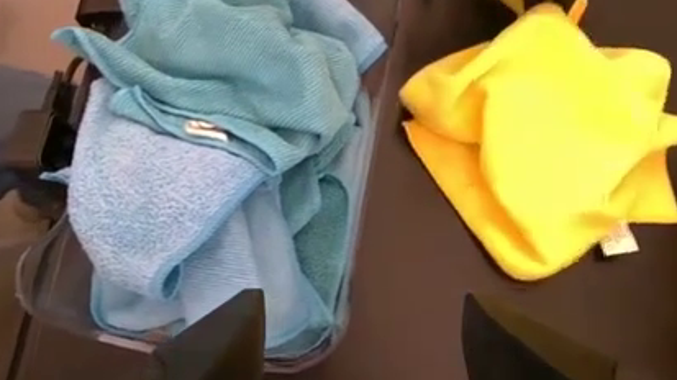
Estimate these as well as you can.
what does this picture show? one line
A wrist-camera view of a clear bin of blue and teal cloths next to a crumpled yellow cloth on a dark surface.
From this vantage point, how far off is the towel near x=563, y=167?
0.373 metres
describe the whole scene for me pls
A clear plastic bin holding a loose pile of blue and teal cloths sits on a dark brown surface. To its right, a crumpled yellow cloth with a white tag lies directly on the surface. Two dark gripper fingers reach in from the bottom edge.
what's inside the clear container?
blue and teal cloths
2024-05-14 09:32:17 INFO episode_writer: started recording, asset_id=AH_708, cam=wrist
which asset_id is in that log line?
The asset_id is AH_708.
